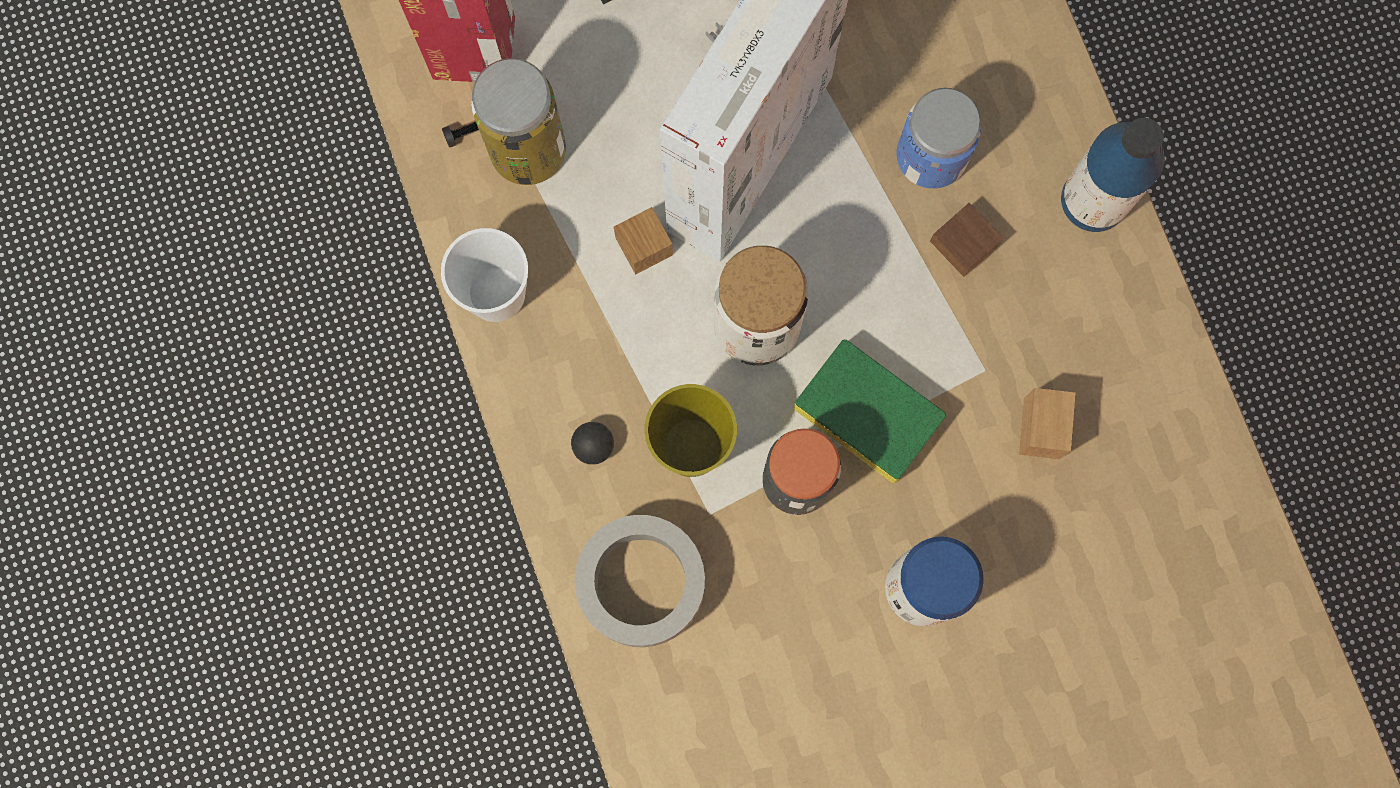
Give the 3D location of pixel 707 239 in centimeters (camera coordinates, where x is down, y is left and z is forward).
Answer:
(-13.4, -0.6, 145.5)

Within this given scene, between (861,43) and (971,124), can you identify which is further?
(861,43)

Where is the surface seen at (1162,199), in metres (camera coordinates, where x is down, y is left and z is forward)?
(-0.288, -0.685, 2.492)

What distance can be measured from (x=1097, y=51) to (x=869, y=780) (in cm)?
146.6

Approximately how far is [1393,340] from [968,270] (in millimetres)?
1242

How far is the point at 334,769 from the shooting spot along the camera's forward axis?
234.5 centimetres

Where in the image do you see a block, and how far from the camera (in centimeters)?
(643, 240), 146.9 centimeters

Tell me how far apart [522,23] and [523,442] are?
1.276ft

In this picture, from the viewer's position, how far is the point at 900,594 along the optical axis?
1.355 meters

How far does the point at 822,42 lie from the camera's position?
1.360 m

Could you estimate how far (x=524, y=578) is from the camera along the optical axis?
2393mm

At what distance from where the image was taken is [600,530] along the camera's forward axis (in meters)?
1.414

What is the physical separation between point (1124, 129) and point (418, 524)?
1339 mm

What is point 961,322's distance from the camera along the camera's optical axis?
1.495 meters

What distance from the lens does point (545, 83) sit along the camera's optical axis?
1.384m

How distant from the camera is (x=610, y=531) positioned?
1.414 metres

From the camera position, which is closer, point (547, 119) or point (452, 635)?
point (547, 119)
